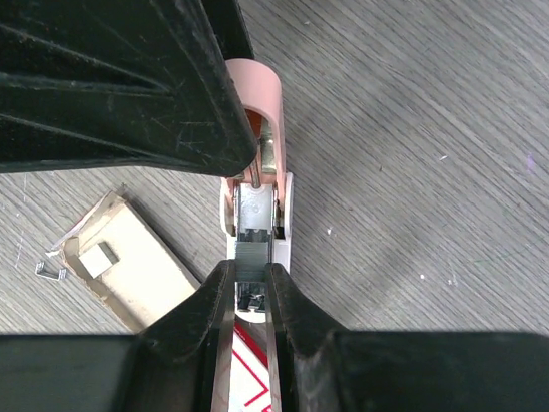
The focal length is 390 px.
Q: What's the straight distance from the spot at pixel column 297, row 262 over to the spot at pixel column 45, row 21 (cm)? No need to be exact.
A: approximately 14cm
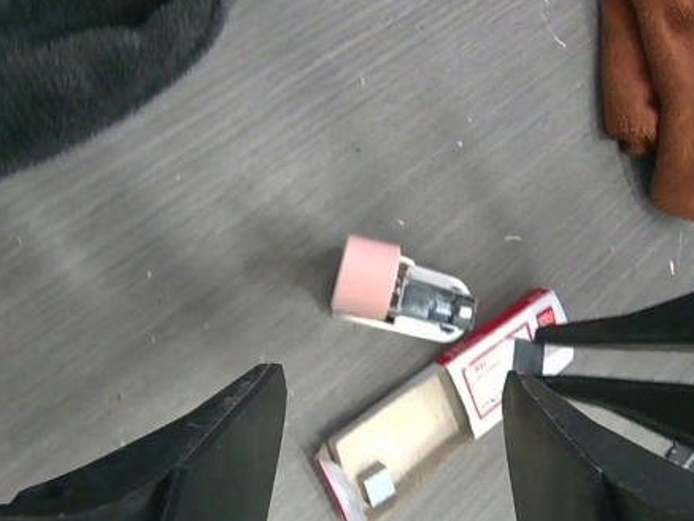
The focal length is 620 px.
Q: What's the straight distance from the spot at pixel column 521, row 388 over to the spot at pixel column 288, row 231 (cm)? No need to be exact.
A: approximately 13cm
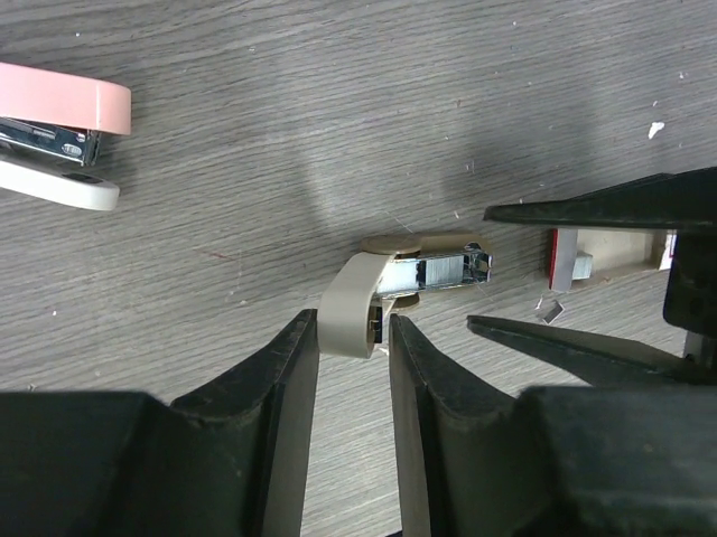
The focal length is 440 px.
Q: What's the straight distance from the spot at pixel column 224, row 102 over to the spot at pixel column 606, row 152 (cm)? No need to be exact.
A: approximately 18cm
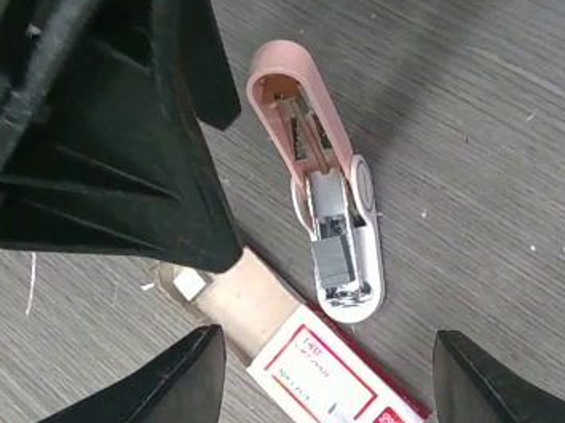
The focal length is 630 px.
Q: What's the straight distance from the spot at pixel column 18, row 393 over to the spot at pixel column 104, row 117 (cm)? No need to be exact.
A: approximately 23cm
